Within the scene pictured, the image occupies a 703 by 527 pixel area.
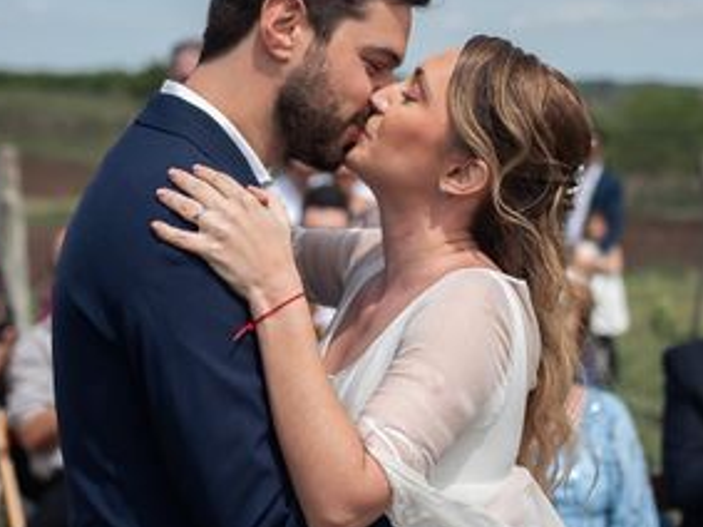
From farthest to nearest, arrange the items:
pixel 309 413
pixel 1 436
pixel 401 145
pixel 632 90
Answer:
1. pixel 632 90
2. pixel 1 436
3. pixel 401 145
4. pixel 309 413

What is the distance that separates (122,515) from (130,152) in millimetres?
512

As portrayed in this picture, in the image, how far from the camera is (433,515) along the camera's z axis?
2.22 metres

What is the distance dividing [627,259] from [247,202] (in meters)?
22.8

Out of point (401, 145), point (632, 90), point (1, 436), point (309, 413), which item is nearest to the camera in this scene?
point (309, 413)

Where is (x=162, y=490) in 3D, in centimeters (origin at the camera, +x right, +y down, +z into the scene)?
(-26, 31, 223)

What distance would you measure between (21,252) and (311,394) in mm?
11359

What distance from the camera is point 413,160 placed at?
2.51 metres

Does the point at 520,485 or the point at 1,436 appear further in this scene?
the point at 1,436

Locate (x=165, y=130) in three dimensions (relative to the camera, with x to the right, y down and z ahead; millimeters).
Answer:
(-270, -193, 2315)

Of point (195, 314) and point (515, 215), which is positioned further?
point (515, 215)

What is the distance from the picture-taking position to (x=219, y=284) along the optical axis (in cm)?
217

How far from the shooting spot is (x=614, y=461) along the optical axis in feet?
16.0

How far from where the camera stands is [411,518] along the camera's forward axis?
7.24 ft

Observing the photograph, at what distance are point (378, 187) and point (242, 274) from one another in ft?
1.42

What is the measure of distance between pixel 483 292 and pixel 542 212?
0.88 ft

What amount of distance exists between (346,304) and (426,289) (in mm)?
330

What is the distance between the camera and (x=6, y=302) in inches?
439

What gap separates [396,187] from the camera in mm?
2521

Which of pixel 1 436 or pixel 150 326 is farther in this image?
pixel 1 436

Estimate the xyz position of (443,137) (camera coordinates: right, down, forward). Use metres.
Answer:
(0.14, -0.20, 2.50)

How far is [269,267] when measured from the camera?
2.18 m

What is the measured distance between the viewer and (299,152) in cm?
246
